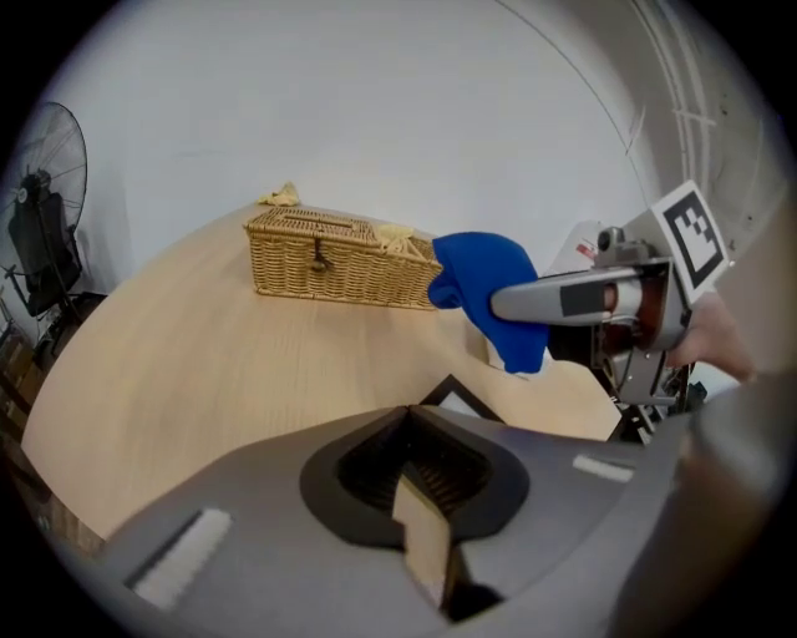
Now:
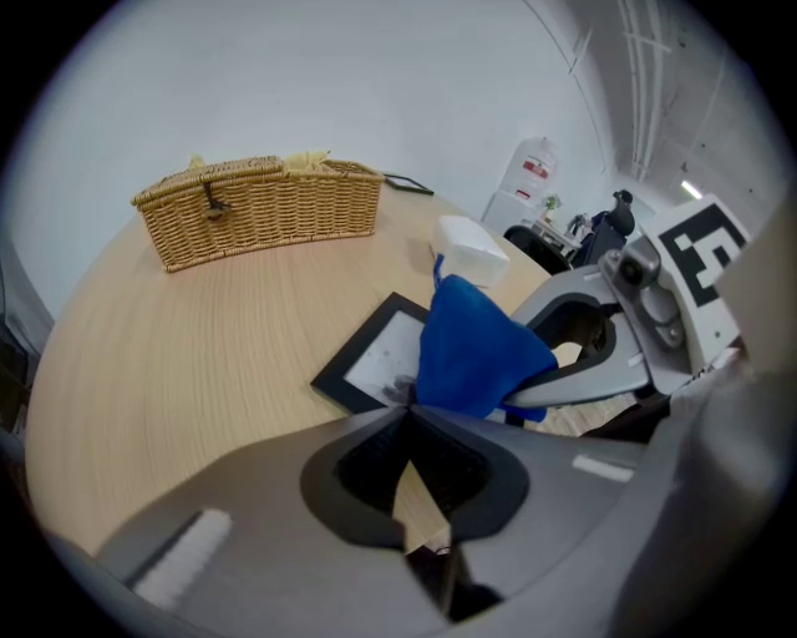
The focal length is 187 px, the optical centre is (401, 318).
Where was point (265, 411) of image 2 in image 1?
hidden
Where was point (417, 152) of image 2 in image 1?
[481, 227]
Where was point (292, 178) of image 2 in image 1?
[387, 256]
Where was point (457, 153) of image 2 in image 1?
[517, 232]
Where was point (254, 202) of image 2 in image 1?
[351, 266]
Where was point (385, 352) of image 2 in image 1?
hidden
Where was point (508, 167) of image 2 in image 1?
[562, 248]
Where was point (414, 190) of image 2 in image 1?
hidden
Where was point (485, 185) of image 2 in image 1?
[538, 263]
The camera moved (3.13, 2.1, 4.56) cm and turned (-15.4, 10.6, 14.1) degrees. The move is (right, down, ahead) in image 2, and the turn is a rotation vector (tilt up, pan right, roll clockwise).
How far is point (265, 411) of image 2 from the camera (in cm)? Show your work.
Same point in image 1: hidden, so can't triangulate
Depth ≈ 10.0 cm
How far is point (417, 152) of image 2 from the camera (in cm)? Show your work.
Same point in image 1: (481, 227)
Lens distortion: too large to triangulate
Depth ≈ 76.0 cm
